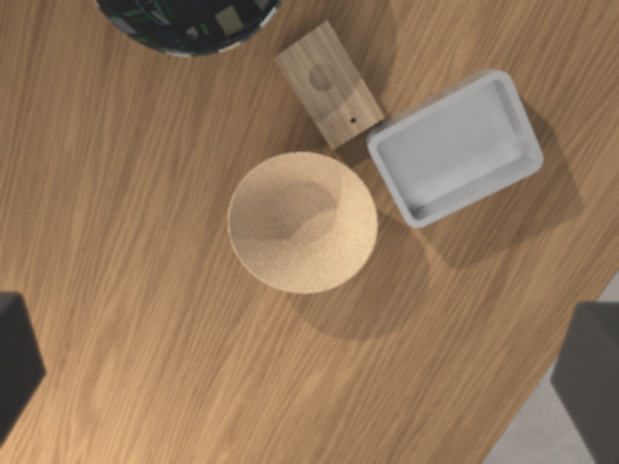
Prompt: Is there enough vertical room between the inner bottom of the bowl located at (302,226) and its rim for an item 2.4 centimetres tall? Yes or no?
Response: yes

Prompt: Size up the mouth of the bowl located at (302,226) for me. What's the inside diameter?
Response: 12.5 centimetres

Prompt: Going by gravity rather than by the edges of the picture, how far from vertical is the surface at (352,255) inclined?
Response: 39°

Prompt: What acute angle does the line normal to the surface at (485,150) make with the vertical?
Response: 0°

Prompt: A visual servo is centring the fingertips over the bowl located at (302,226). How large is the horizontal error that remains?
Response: 9.4 centimetres

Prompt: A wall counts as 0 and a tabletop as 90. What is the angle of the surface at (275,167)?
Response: 39°

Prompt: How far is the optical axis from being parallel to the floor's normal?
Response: 21°

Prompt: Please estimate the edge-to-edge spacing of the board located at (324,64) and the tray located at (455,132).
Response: 0.4 centimetres

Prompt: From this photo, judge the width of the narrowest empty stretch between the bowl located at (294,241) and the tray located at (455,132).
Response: 1.7 centimetres

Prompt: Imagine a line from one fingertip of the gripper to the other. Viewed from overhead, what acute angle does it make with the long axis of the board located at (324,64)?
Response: 56°

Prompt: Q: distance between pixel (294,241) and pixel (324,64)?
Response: 16.0 centimetres

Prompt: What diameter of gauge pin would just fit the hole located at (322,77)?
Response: 2.2 centimetres

